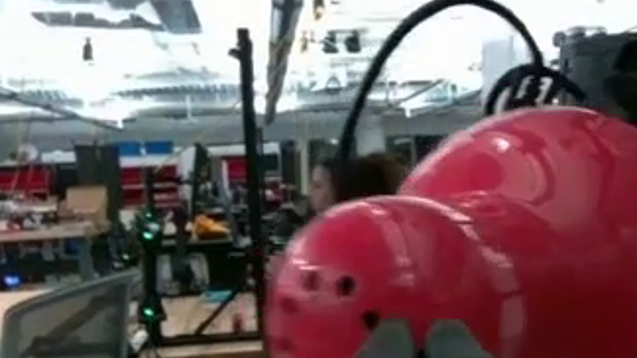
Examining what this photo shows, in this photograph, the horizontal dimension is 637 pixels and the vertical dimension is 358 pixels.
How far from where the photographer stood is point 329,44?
17.417ft

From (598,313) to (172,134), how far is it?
18.134ft

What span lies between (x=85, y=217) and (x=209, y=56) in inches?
66.27

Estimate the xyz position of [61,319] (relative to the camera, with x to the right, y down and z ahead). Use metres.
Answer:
(-0.592, 0.327, 1.488)

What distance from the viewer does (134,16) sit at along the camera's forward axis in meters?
5.291

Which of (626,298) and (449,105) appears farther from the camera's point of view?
(449,105)

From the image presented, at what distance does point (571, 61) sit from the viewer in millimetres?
292

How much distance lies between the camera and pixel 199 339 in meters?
2.190

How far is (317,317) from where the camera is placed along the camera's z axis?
0.427 ft

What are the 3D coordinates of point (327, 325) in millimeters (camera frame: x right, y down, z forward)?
(2, 30, 129)

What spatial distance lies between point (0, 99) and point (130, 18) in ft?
4.196

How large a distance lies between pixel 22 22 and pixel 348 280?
18.647 ft

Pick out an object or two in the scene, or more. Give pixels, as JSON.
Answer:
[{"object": "red shade", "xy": [516, 272]}]

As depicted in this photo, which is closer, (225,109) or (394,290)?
(394,290)

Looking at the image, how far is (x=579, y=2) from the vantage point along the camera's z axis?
4982 mm

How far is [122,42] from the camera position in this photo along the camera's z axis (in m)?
5.366

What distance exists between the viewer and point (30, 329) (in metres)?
1.394
